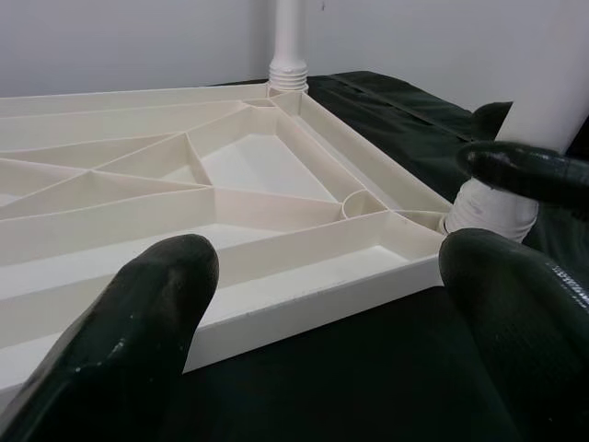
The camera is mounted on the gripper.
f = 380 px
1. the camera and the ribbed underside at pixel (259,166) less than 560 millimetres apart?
Yes
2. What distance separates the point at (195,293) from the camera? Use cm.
It's 8.3 centimetres away.
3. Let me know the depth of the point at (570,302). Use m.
0.063 metres from the camera.
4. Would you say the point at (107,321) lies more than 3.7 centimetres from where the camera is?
Yes
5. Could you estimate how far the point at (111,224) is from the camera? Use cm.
I'd say 25.8 centimetres.
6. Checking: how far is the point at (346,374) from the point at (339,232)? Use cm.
I get 9.6 centimetres.
